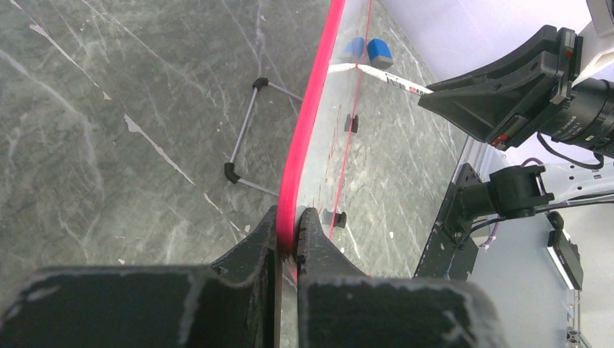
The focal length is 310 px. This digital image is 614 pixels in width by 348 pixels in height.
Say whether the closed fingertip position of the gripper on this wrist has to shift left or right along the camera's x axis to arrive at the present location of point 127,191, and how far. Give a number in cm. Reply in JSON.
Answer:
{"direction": "left", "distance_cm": 16.5}

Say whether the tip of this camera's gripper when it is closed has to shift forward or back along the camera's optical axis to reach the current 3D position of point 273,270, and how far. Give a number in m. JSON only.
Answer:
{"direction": "back", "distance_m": 0.073}

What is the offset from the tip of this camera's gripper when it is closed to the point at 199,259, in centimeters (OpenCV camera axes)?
(-10.3, 6.7, 16.8)

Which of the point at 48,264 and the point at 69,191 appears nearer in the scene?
the point at 48,264

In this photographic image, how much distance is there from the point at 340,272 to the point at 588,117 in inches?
12.00

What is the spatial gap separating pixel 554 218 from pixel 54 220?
1.077 meters

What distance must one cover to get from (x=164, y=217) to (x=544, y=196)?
548mm

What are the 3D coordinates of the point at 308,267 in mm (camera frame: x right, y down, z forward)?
(1, 23, 78)

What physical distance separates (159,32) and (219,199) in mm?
206

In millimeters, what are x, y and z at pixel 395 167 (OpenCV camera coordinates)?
(156, -16, 544)

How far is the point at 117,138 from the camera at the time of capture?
30.4 centimetres

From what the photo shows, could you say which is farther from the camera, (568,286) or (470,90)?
(568,286)

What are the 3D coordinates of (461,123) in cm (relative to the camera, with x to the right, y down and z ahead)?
(16.4, -5.5, 32.8)

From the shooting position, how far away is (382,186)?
20.05 inches

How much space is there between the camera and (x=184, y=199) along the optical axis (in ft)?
1.064

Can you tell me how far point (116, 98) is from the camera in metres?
0.313

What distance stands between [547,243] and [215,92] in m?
0.907

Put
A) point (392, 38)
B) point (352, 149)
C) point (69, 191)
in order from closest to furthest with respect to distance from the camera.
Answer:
point (69, 191)
point (352, 149)
point (392, 38)

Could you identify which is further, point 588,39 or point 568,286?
point 568,286

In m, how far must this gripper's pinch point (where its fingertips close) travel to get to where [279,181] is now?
0.249

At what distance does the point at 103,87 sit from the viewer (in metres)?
0.309

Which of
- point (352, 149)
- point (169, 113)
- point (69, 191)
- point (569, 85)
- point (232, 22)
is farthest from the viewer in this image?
point (352, 149)

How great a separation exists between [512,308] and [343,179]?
48.6cm

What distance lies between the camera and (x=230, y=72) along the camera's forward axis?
0.399m

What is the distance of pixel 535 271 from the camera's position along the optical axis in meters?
0.735

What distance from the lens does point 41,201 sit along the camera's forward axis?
259 millimetres

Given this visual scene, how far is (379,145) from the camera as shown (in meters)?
0.533
